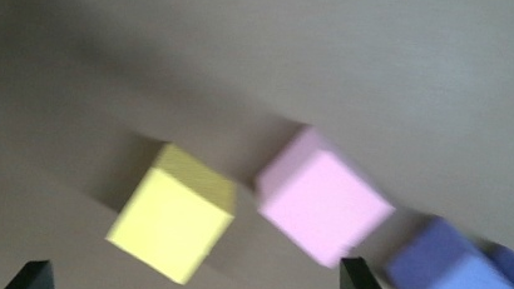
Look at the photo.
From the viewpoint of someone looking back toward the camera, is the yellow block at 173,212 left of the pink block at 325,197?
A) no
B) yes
A
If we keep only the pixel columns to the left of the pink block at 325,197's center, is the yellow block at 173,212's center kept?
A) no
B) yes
B
